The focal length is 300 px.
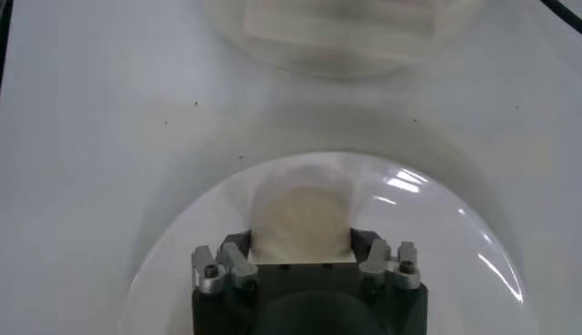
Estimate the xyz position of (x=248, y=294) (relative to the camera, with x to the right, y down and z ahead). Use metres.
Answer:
(-0.022, 0.059, 0.145)

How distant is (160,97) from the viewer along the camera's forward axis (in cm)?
25.6

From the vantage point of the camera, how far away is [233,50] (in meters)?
0.262

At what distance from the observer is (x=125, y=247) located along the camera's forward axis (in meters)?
0.245

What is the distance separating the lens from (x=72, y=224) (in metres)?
0.245

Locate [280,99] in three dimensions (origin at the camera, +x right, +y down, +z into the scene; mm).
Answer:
(-11, -63, 260)

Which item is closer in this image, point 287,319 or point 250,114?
point 287,319

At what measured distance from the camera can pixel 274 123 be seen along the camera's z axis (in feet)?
0.846

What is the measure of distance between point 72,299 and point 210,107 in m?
0.192

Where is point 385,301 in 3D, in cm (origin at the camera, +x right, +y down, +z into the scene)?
(4.2, 5.9, 13.8)

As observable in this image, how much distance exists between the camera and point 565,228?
259 millimetres

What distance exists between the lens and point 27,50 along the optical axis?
0.255 metres

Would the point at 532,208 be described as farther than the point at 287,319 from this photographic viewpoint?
Yes

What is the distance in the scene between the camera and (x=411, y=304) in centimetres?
13.5

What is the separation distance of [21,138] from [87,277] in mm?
129

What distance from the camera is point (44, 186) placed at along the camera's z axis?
24.7 centimetres

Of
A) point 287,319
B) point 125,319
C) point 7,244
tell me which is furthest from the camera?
point 7,244

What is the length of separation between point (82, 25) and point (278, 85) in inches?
7.04

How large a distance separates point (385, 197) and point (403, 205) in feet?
0.054

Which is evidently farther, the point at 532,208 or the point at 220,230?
the point at 532,208

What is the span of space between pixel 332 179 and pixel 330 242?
1.90 inches

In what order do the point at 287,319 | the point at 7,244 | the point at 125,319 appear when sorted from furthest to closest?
the point at 7,244
the point at 125,319
the point at 287,319

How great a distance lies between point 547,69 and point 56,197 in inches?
17.56
